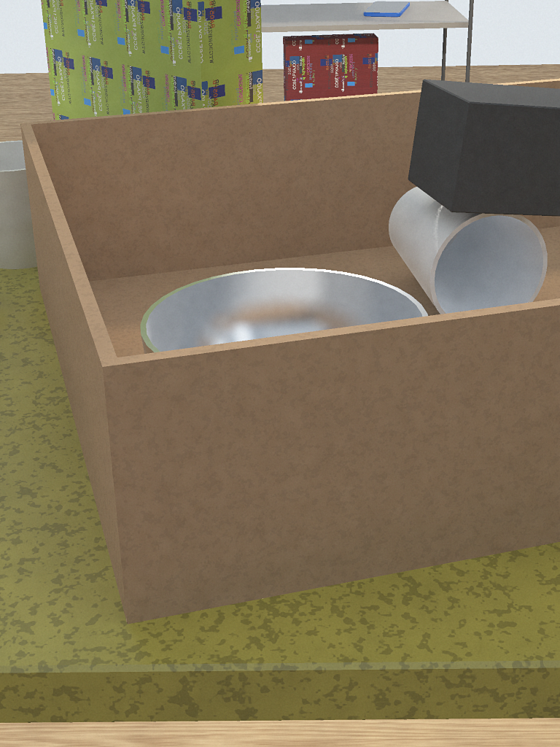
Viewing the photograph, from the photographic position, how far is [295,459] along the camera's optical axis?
18.35 inches

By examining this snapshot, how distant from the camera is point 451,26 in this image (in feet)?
7.42

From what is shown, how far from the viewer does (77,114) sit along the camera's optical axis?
926mm

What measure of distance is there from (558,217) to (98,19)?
15.44 inches

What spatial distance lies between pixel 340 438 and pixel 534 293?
0.31 metres

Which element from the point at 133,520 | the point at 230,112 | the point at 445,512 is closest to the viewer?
the point at 133,520

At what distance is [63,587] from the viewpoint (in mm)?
501

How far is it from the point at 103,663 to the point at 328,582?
10.4cm

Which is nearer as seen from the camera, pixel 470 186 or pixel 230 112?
pixel 470 186

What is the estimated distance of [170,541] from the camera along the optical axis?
46.6 centimetres

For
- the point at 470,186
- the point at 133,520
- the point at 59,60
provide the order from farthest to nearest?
the point at 59,60, the point at 470,186, the point at 133,520

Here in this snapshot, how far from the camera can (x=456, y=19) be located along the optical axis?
2290 mm

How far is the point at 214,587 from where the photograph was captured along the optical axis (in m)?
0.48

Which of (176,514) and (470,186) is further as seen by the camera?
(470,186)

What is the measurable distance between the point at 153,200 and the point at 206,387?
399mm

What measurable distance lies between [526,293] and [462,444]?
0.906 feet

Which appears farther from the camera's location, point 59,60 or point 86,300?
point 59,60

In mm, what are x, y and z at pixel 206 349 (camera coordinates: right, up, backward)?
(-28, 9, -437)

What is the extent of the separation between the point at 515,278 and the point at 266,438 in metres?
0.34

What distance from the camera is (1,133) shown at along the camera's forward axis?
4189mm

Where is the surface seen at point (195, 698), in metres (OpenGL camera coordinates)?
(-0.034, -0.131, -0.460)

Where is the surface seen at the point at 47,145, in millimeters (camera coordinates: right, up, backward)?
(-159, 156, -776)

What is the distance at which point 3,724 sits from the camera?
4.744ft
